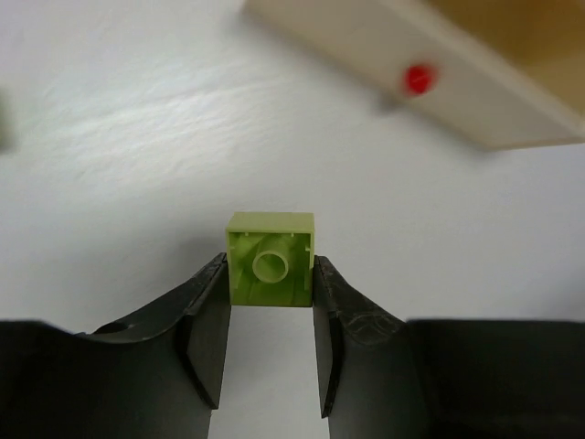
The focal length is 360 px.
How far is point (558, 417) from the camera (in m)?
0.029
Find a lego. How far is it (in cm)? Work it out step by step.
Pixel: (271, 244)
Edge pixels: (270, 212), (270, 305)
Apparent span = 305 − 212 = 93 px
True span ≈ 3.7 cm
Distance from the camera = focal length × true span ÷ apparent span = 360 × 3.7 ÷ 93 = 14.3 cm
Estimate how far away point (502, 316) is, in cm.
31.1
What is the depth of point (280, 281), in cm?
13.1
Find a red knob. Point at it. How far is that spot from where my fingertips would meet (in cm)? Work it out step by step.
Where the fingertips would meet: pixel (272, 263), depth ≈ 14.9 cm
Red knob: pixel (421, 75), depth ≈ 22.1 cm
Ahead = object depth − fingertip depth = 22.1 − 14.9 = 7.2 cm
Right of the fingertips ≈ 9.0 cm
Down from the fingertips ≈ -10.8 cm
Distance = √(ahead² + right² + down²) = √(7.2² + 9.0² + (-10.8)²) = 15.8 cm
